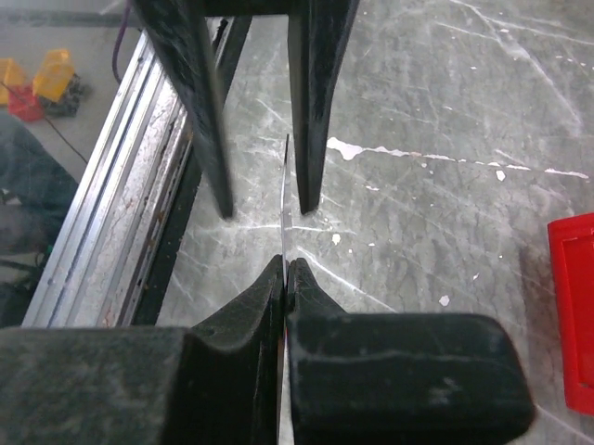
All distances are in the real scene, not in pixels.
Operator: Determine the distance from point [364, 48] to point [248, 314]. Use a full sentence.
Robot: Point [248, 314] lies at a distance from point [364, 48] of about 13.0in.
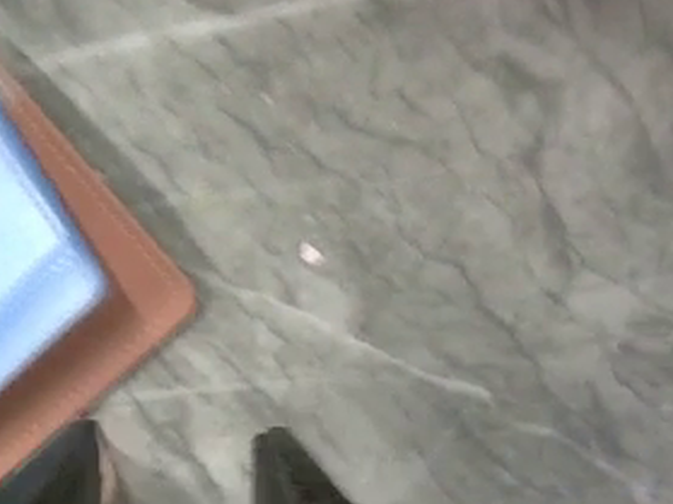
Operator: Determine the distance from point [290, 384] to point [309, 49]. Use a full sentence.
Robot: Point [309, 49] lies at a distance from point [290, 384] of about 2.7in.
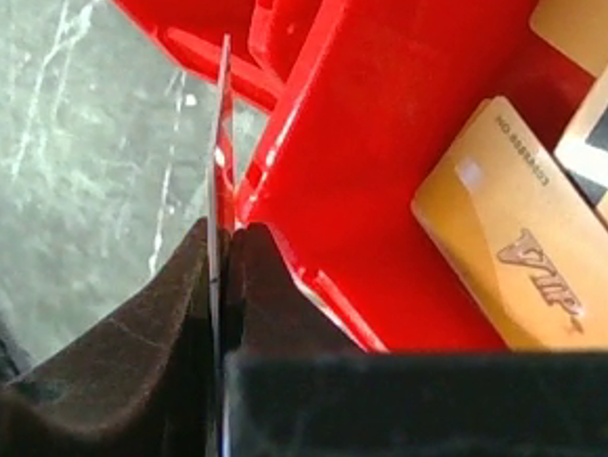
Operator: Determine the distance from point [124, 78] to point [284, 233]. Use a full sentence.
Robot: Point [284, 233] lies at a distance from point [124, 78] of about 9.0in.
